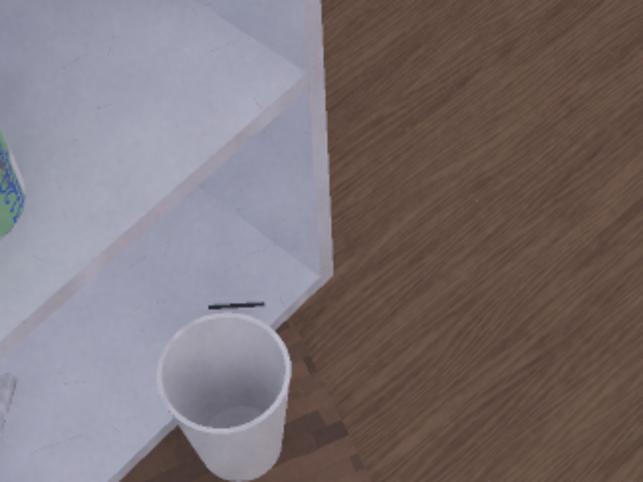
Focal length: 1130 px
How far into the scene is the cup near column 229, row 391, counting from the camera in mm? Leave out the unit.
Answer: 720
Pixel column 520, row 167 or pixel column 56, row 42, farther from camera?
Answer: pixel column 520, row 167
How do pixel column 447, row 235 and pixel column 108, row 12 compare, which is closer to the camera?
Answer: pixel column 108, row 12
